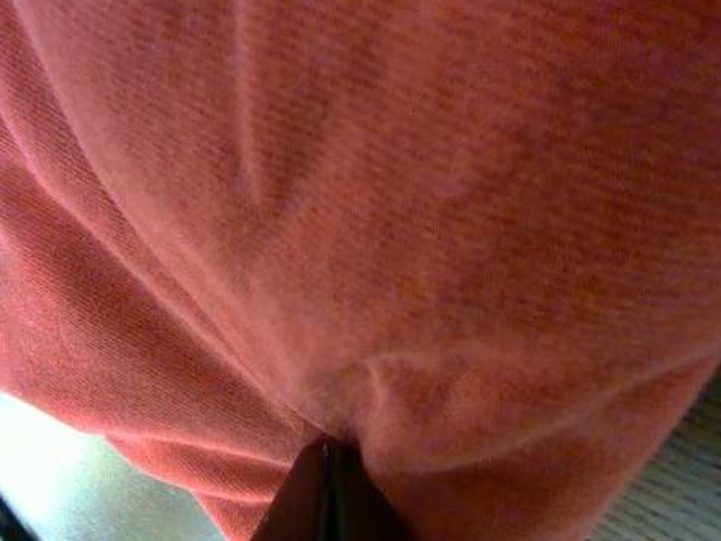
Q: Of the spot at [58, 109] and the spot at [643, 359], which sits deeper in the scene? Return JSON.
A: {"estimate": "spot at [58, 109]"}
Q: So how far away from us is the spot at [235, 54] in this picture? Use m. Return JSON.
A: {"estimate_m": 0.077}
Q: How far from the camera would you say the spot at [512, 492] is? Use m. Return JSON.
A: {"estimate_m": 0.083}
Q: does the spot at [390, 440] sit further than 0.05 m away from the lens
Return JSON.
A: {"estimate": true}
Q: Camera-to-spot at [371, 433] range? Use m. Return JSON.
A: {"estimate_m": 0.085}
Q: How far from the camera would you say the spot at [720, 358] is? Use m. Return JSON.
A: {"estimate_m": 0.066}
